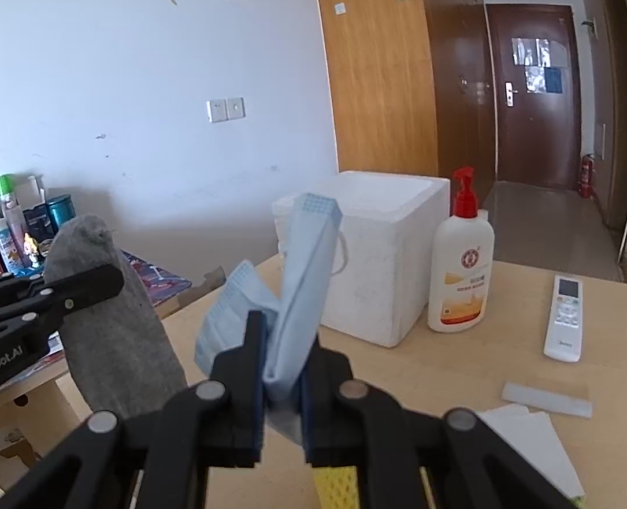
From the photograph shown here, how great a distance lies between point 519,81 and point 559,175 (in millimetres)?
1119

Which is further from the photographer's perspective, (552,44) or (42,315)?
(552,44)

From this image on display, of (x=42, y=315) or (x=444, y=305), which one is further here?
(x=444, y=305)

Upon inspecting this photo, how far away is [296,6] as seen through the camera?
144.9cm

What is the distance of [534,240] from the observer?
222.9 cm

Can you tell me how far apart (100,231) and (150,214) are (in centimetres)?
103.8

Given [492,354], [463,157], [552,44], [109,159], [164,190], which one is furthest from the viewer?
[552,44]

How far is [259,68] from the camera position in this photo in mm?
1361

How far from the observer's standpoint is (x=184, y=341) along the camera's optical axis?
450 mm

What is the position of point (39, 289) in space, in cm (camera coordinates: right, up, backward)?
(-13.8, -2.0, -14.0)

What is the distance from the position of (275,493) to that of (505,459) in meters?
0.252

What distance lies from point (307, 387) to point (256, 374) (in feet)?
0.043

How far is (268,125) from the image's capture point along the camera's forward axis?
1471 mm

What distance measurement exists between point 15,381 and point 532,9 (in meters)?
4.518

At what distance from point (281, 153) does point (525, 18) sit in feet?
11.083

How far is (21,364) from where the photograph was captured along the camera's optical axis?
0.337 feet

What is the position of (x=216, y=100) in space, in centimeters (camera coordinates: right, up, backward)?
(-36.5, 58.6, -122.6)

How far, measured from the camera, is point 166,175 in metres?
1.127

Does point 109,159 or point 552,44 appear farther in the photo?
point 552,44

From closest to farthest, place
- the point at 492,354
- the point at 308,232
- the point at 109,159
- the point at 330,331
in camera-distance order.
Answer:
the point at 308,232 → the point at 492,354 → the point at 330,331 → the point at 109,159

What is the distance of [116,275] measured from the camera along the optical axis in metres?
0.176

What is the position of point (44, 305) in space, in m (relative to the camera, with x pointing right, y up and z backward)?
(-0.122, -0.026, -0.127)

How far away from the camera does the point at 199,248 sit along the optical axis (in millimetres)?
1304
